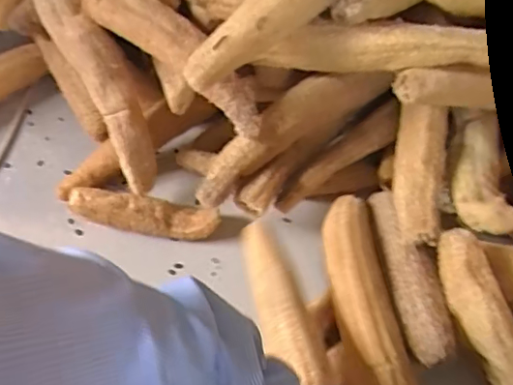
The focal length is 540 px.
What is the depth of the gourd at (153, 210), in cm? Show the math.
Edge pixels: (67, 200), (216, 228)
Physical size ≈ 23.6 cm
Size in the image = √((216 − 67)² + (228 − 200)²) = 152 px
Distance from the camera = focal length × physical size ÷ size in the image = 540 × 23.6 ÷ 152 = 83.8 cm
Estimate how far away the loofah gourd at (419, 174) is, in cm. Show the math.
Edge pixels: (424, 105), (412, 243)
Physical size ≈ 19.3 cm
Size in the image = √((424 − 412)² + (243 − 105)²) = 139 px
Distance from the camera = focal length × physical size ÷ size in the image = 540 × 19.3 ÷ 139 = 75.0 cm
